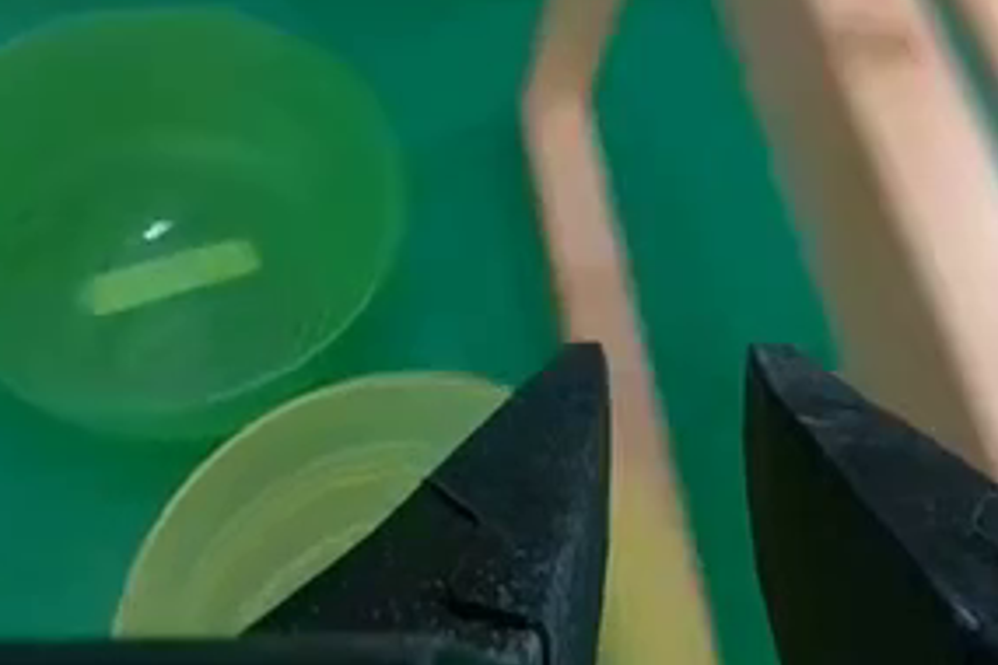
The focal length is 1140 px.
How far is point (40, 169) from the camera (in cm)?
30.8
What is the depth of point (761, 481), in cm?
9.8
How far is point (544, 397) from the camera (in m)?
0.091
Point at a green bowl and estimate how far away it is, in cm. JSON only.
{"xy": [145, 218], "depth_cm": 31.9}
